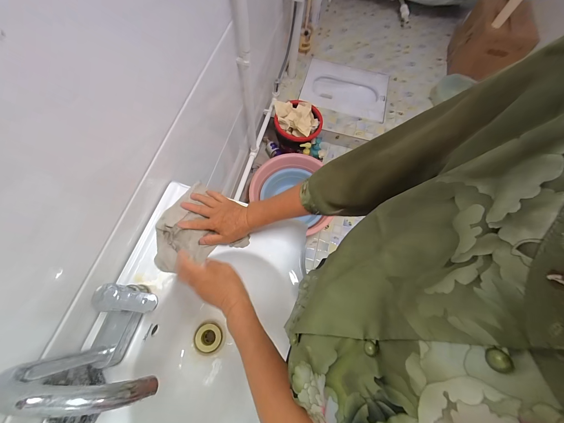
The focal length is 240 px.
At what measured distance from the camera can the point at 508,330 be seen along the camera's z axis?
5.20 inches

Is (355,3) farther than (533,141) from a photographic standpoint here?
Yes

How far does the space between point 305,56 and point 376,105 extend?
0.62 metres

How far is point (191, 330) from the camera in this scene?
22.87 inches

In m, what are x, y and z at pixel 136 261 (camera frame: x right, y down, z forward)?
(-0.306, 0.104, 0.504)

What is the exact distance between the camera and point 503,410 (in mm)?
120

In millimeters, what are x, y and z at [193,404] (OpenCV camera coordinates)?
(-180, 390, 485)

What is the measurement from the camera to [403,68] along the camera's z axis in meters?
1.59

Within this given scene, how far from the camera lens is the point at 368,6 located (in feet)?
5.77

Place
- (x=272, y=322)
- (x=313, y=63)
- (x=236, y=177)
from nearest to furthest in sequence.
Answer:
(x=272, y=322) < (x=236, y=177) < (x=313, y=63)

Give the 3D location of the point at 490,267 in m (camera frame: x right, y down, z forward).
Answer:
(0.129, 0.035, 0.148)

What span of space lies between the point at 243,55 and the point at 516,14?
147.9cm

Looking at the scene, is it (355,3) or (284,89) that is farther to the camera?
(355,3)

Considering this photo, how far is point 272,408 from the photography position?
0.890 feet

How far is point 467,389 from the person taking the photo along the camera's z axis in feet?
0.44

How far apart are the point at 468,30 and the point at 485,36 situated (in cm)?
13.2

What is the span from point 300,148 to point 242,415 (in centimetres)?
108.3

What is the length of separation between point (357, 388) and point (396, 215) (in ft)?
0.48

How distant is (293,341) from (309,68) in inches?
65.14

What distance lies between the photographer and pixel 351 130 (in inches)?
55.93

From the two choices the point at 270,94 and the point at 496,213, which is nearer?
the point at 496,213

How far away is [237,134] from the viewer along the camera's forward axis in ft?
3.70

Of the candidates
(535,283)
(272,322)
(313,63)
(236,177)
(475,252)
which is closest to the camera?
(535,283)
